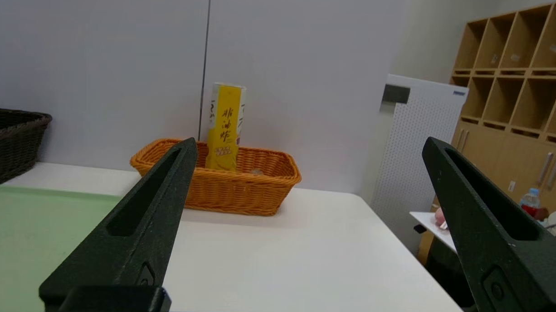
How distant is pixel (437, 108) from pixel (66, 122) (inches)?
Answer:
Just about 57.1 inches.
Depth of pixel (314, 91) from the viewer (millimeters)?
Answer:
It's 655 millimeters away.
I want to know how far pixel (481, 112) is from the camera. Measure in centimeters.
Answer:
About 238.2 centimeters from the camera.
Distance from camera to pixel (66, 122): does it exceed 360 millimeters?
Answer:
yep
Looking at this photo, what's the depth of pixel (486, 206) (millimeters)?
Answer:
The camera is 78 millimeters from pixel (486, 206).
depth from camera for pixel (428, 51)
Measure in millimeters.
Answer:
I'd estimate 2478 millimeters.
